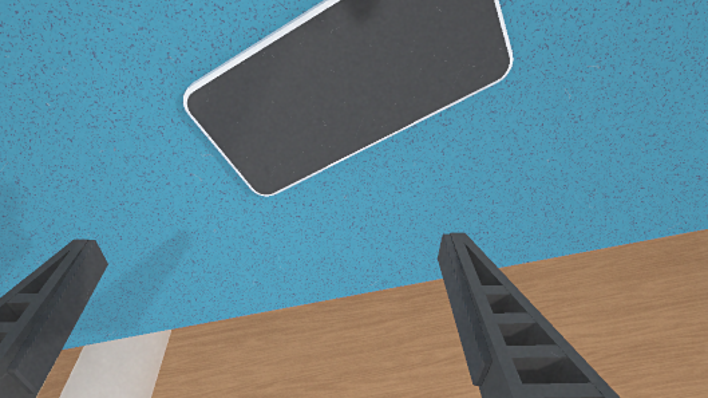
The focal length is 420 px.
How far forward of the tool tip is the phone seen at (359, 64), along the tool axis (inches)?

I'd say 4.4 in.

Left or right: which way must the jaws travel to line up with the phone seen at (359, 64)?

Right!

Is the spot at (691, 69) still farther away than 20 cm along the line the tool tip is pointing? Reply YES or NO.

NO.

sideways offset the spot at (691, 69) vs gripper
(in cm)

It comes to 19.0 cm to the right.

